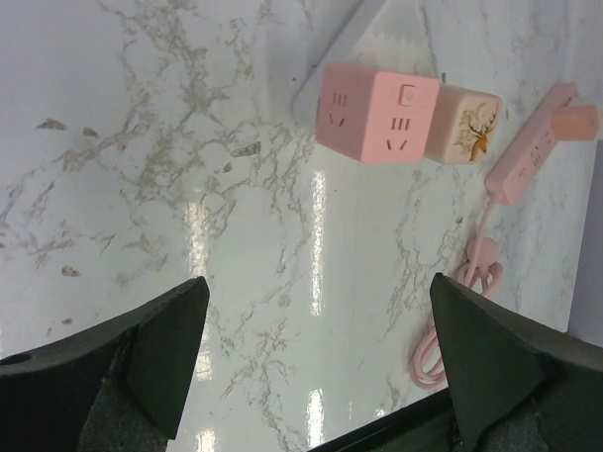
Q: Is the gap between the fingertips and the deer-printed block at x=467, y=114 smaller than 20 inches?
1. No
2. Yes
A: 2
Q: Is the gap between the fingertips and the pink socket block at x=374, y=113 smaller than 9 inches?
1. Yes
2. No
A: 1
